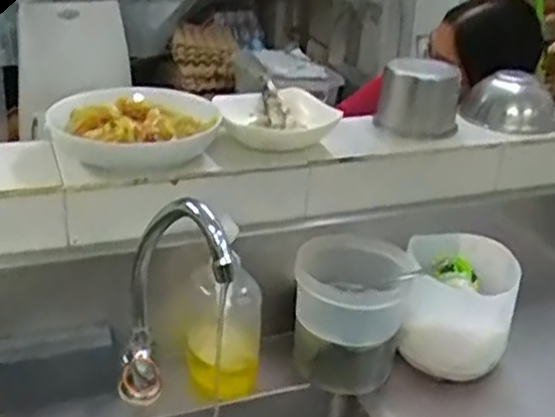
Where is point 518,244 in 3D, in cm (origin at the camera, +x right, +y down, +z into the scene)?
(38.0, 5.7, 110.1)

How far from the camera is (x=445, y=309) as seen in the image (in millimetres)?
836

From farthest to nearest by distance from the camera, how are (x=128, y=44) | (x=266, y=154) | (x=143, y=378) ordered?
(x=128, y=44), (x=266, y=154), (x=143, y=378)

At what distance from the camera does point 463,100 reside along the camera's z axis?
3.629ft

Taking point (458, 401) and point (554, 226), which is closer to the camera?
point (458, 401)

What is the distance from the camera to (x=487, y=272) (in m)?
0.933

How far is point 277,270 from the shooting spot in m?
0.887

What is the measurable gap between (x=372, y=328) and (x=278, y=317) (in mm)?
127

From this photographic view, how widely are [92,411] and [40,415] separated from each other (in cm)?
5.9

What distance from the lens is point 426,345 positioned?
87.3 cm

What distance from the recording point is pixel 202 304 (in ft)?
2.666

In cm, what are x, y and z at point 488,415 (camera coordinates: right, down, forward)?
(27.6, 27.0, 91.2)

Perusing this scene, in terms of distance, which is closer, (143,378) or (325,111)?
(143,378)

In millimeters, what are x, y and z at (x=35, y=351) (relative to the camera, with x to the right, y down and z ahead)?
(-261, 154, 753)

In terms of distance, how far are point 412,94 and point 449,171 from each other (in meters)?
0.120

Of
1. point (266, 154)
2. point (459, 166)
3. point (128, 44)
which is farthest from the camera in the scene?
point (128, 44)

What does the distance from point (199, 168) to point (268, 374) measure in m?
0.273

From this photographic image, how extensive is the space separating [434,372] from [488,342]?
7.9 centimetres

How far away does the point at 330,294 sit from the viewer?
81.0 cm

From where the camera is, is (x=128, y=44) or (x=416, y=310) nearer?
(x=416, y=310)

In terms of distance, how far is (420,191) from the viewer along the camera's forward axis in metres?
1.023

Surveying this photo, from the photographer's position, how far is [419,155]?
956mm

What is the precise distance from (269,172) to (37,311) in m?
0.323
